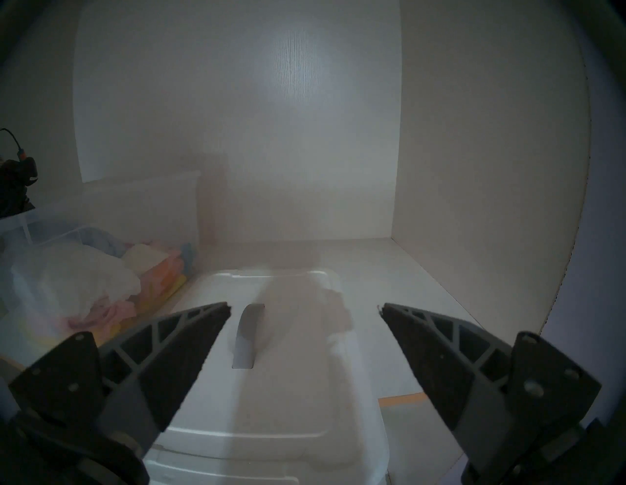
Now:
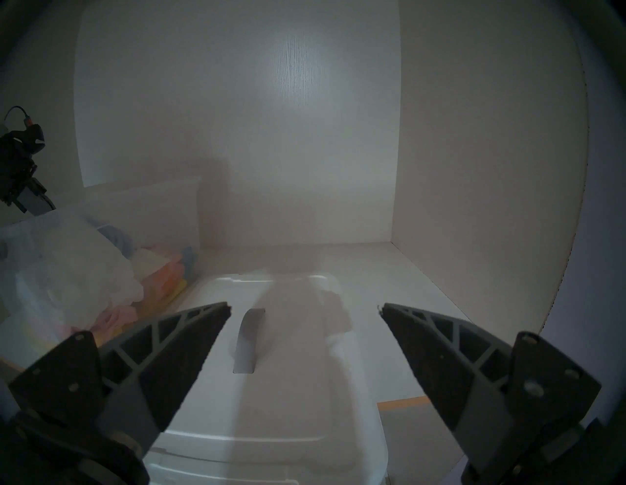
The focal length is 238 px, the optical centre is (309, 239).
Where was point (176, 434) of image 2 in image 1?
[174, 430]
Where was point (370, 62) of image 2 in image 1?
[370, 56]
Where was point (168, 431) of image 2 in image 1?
[167, 429]
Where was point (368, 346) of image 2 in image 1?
[368, 342]
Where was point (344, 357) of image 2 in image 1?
[344, 353]
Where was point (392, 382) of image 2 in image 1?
[393, 377]
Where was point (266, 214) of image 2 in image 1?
[266, 210]
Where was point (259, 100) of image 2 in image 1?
[258, 95]
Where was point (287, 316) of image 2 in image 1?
[287, 312]
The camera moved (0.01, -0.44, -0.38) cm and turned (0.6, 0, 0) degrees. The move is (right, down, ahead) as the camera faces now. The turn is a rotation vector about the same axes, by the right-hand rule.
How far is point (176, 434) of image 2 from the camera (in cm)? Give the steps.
In image 1: (174, 430)
Lens distortion: too large to triangulate
Depth by eye: about 19.8 cm
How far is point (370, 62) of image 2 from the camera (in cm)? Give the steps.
In image 1: (370, 56)
Lens distortion: too large to triangulate
Depth by eye: about 57.2 cm
